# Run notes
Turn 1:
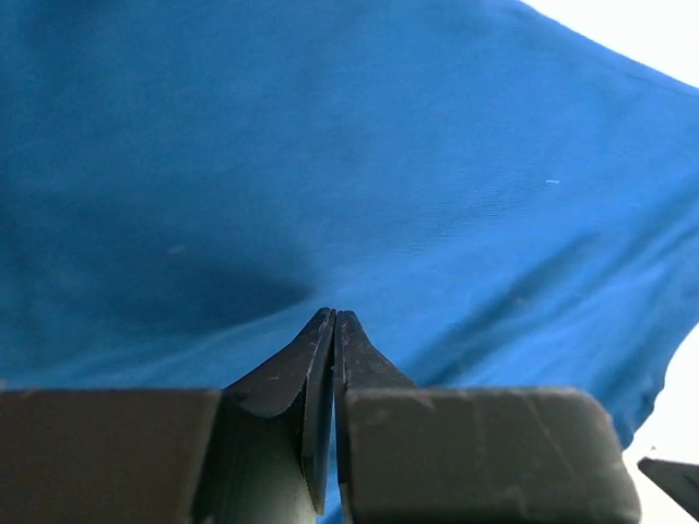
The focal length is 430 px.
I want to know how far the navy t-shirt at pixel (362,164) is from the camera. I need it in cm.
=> 14.0 centimeters
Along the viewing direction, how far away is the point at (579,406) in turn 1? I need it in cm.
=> 3.3 centimeters
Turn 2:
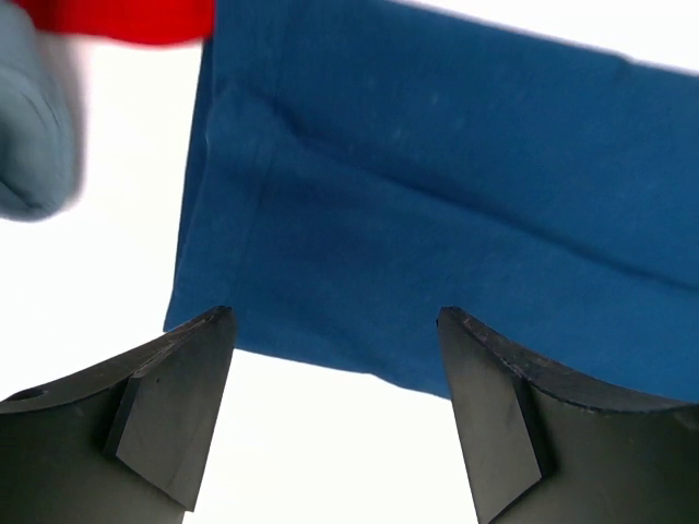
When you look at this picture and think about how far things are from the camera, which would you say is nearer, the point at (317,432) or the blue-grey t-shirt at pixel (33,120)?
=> The blue-grey t-shirt at pixel (33,120)
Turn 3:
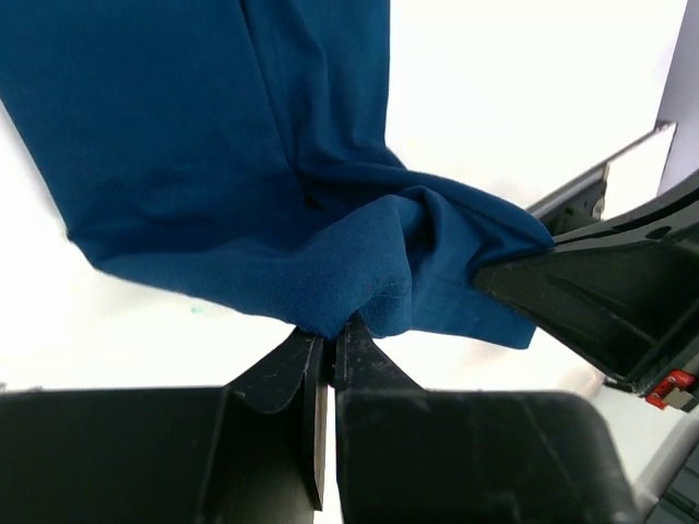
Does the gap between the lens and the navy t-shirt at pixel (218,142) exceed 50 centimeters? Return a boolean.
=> False
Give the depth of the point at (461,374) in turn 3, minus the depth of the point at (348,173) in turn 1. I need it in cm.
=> 36.0 centimeters
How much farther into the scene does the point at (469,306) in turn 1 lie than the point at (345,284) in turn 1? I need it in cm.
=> 5.2 centimeters
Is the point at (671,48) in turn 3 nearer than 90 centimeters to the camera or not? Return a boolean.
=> True
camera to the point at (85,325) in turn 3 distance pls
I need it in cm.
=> 21.5 centimeters
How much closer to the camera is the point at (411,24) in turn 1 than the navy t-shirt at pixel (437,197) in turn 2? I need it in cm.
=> 6.7 centimeters
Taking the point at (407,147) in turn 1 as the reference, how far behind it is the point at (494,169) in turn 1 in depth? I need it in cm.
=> 2.7 centimeters
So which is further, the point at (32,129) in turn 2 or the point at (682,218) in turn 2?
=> The point at (682,218) in turn 2
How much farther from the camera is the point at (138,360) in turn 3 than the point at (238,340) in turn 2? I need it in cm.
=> 3.2 centimeters
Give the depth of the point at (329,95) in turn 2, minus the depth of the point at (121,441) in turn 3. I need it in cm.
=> 14.6 centimeters
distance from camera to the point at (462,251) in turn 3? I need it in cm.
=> 19.5 centimeters
